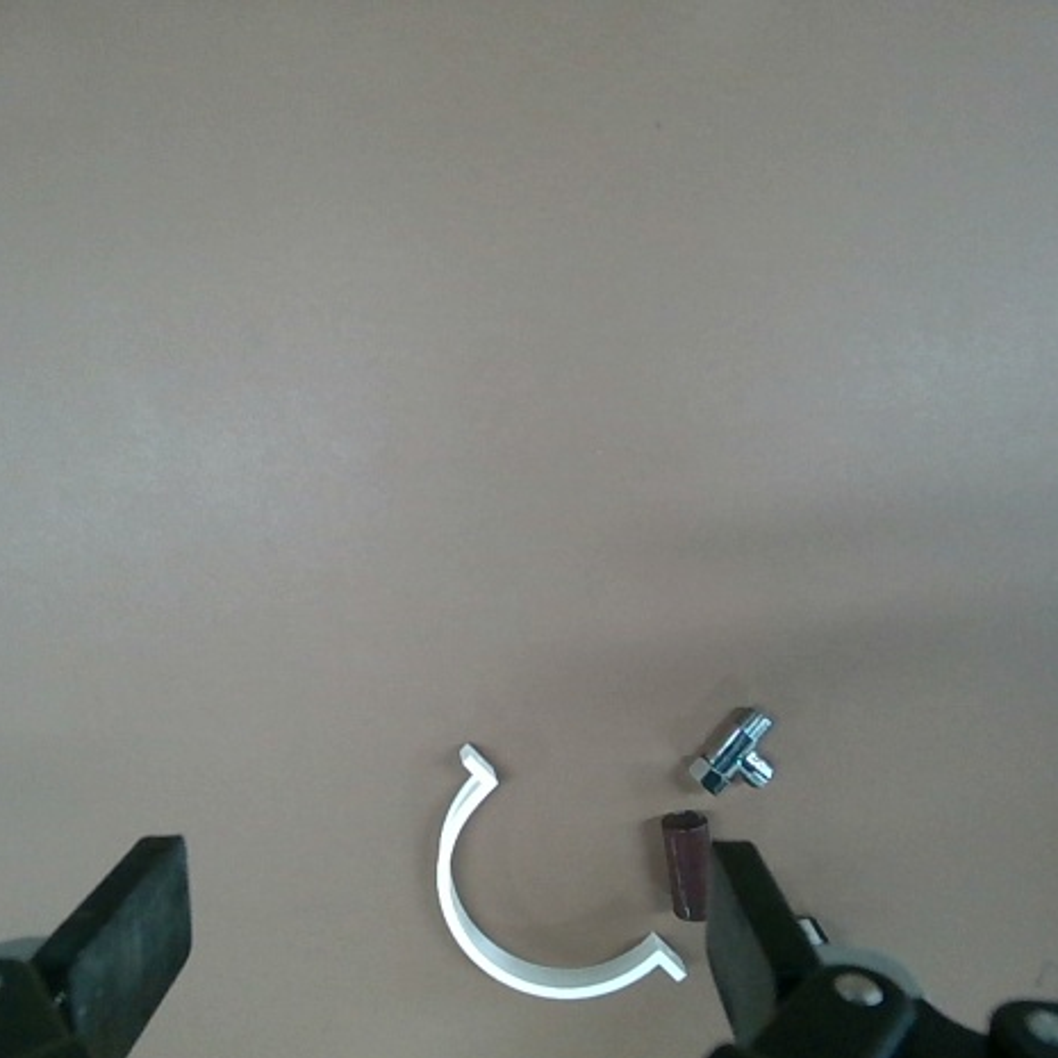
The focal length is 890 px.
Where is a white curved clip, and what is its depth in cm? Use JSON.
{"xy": [547, 984], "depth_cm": 55.8}
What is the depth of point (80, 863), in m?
0.56
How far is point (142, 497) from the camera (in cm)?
54.7
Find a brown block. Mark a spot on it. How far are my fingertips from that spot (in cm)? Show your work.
Where the fingertips would meet: at (447, 889), depth ≈ 16.4 cm
Brown block: at (683, 865), depth ≈ 54.7 cm
Ahead = object depth − fingertip depth = 54.7 − 16.4 = 38.3 cm
Right of the fingertips ≈ 12.2 cm
Down from the fingertips ≈ 13.0 cm
Distance = √(ahead² + right² + down²) = √(38.3² + 12.2² + 13.0²) = 42.2 cm
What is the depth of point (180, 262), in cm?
53.7
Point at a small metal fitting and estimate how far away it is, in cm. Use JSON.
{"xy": [738, 751], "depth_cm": 54.5}
